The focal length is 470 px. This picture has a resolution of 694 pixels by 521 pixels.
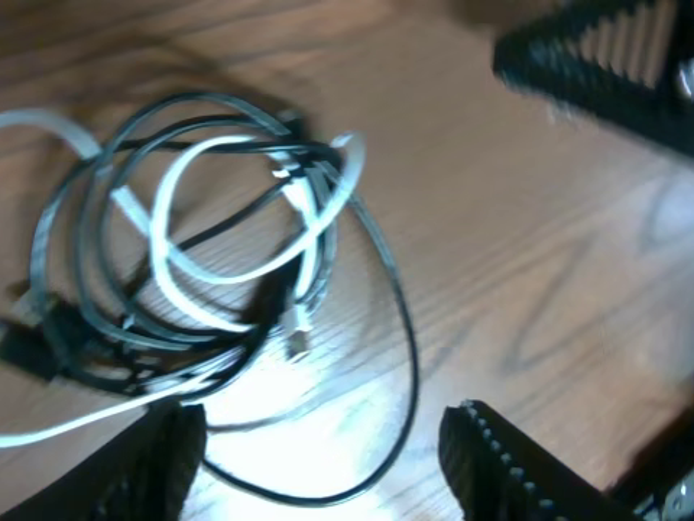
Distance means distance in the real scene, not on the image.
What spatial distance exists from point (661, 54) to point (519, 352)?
8.30 inches

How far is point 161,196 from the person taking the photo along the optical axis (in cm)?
19.7

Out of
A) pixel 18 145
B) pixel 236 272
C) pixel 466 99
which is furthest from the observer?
pixel 466 99

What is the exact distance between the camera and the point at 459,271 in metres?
0.288

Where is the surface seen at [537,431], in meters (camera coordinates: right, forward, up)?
(0.134, 0.337, -0.121)

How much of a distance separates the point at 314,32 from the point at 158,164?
100 millimetres

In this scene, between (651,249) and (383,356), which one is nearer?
(383,356)

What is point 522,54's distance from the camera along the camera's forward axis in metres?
0.170

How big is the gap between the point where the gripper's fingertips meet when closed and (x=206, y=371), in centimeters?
14.9

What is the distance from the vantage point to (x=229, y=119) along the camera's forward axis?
210 mm

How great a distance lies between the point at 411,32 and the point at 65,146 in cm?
18.0

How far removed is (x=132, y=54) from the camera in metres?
0.200

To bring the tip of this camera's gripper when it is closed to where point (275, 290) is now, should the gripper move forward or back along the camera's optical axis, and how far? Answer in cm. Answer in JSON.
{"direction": "forward", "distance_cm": 14.4}

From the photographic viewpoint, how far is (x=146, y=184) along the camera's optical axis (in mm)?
211

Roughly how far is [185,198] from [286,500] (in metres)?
0.176

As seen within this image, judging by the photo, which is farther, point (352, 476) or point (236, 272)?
point (352, 476)

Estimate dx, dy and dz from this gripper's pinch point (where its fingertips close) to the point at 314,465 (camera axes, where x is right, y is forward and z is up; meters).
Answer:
(-0.013, 0.174, -0.084)

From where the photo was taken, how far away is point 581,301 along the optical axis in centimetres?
33.4

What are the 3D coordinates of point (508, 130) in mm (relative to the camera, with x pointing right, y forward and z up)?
(96, 286, 78)

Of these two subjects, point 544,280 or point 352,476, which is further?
point 544,280

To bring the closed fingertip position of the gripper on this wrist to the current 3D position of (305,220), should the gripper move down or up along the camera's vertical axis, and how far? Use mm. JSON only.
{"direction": "up", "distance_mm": 54}

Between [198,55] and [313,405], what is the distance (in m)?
0.189

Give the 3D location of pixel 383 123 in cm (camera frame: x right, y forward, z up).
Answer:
(1.9, 25.3, 7.3)

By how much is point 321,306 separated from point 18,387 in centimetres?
14.7

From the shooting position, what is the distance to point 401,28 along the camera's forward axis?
0.248 meters

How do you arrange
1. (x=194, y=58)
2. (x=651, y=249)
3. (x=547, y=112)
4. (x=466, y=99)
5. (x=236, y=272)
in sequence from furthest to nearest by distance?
(x=651, y=249) > (x=547, y=112) > (x=466, y=99) > (x=236, y=272) > (x=194, y=58)

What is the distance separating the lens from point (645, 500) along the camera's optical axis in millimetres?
371
